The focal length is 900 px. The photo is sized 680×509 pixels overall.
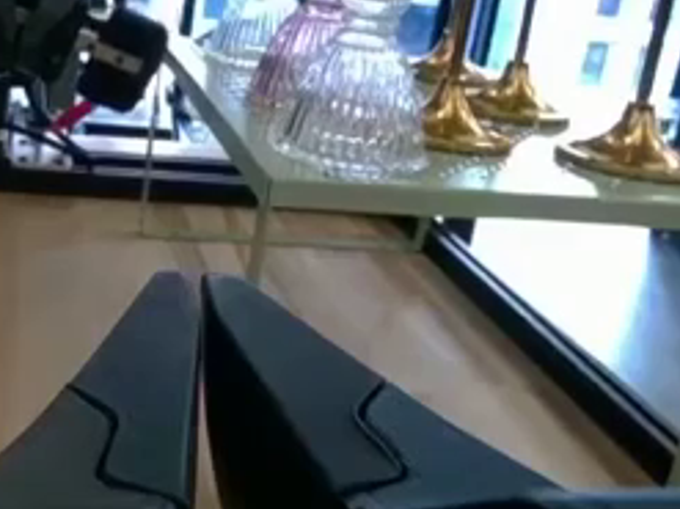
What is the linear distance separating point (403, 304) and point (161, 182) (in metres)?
0.23

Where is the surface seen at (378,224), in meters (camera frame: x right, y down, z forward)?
(0.029, -0.027, 0.808)

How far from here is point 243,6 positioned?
22.60 inches

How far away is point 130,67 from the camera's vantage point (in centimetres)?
55.1

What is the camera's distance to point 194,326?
8.8 centimetres

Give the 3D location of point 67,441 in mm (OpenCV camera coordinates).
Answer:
(-20, 14, 64)

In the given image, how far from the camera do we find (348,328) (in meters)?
0.59

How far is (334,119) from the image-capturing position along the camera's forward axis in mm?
384

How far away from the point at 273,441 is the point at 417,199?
301 mm

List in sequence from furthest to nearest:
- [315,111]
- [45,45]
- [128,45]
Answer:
1. [128,45]
2. [45,45]
3. [315,111]

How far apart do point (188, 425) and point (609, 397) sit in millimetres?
501

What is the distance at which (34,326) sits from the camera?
510mm

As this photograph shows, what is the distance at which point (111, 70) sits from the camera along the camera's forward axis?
55.1cm

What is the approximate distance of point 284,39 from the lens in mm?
448

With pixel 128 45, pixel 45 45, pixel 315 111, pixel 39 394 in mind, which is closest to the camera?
pixel 315 111

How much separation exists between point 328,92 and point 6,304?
0.26m

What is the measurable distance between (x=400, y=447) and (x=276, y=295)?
1.823 feet

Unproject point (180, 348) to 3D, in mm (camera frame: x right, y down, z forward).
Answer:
(-15, 9, 82)

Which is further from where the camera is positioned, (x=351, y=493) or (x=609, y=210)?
(x=609, y=210)

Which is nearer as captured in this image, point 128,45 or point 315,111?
point 315,111

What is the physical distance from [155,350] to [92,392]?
10 millimetres

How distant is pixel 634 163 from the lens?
0.45m
